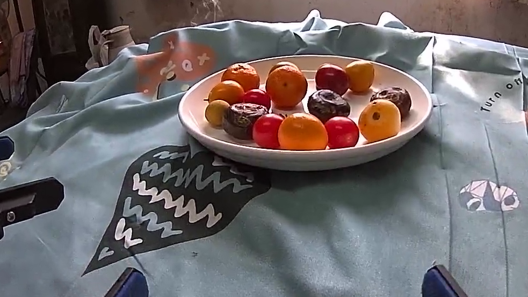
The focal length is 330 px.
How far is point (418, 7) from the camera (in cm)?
93.9
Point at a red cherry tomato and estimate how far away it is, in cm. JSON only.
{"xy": [344, 134], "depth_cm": 26.0}
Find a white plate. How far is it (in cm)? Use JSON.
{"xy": [218, 144], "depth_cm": 24.1}
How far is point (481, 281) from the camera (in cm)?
16.1
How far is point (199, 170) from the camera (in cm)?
25.6
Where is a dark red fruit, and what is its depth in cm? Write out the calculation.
Position in the image: (332, 78)
Edge pixels: (315, 74), (348, 83)
Apparent size = √((348 − 315)² + (83 − 74)²) = 34 px
Actual size ≈ 3.8 cm
Distance = focal length × actual size ÷ apparent size = 330 × 3.8 ÷ 34 = 36.9 cm
